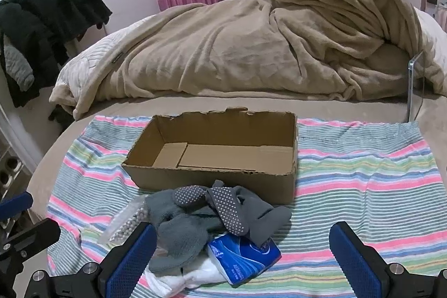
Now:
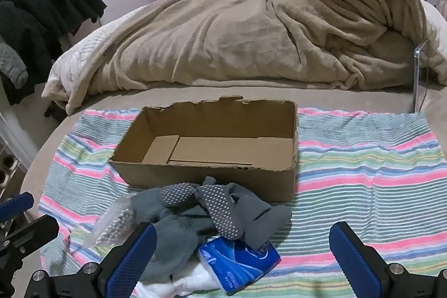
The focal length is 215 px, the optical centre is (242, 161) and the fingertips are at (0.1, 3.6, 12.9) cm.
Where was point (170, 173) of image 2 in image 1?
[181, 176]
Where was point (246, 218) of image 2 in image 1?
[251, 217]
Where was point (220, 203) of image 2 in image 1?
[228, 203]
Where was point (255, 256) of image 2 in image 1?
[258, 252]
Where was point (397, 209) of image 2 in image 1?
[389, 211]
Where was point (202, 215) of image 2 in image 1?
[211, 215]
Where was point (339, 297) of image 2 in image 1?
[335, 289]
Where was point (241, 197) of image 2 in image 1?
[247, 199]
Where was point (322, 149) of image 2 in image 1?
[320, 157]
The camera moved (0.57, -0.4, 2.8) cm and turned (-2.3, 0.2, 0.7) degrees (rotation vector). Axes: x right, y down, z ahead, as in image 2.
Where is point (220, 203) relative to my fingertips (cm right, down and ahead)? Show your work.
Same point in image 1: (228, 203)
Lens distortion: small
Corrected for the turn = (228, 203) rotated by (2.3, -0.2, -0.7) degrees = (228, 194)
Disparity in y = 194 − 203 = -9 px, too small to triangulate
Depth by eye ≈ 20.3 cm
Right of the camera = (x − centre x) × depth / focal length = (220 − 242) × 20.3 / 215 = -2.1 cm
Down from the camera = (y − centre y) × depth / focal length = (203 − 161) × 20.3 / 215 = 4.0 cm
Offset = (right, down, depth) − fingertips = (-2.1, 4.0, 20.3) − (0.1, 3.6, 12.9) = (-2.2, 0.4, 7.4) cm
Would closing now pinch that exact spot? no
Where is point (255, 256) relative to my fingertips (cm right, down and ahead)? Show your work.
Same point in image 1: (258, 252)
Lens distortion: too large to triangulate
Depth by eye ≈ 20.6 cm
Right of the camera ≈ 1.3 cm
Down from the camera ≈ 9.8 cm
Offset = (right, down, depth) − fingertips = (1.3, 9.8, 20.6) − (0.1, 3.6, 12.9) = (1.2, 6.2, 7.7) cm
Would closing now pinch that exact spot? no
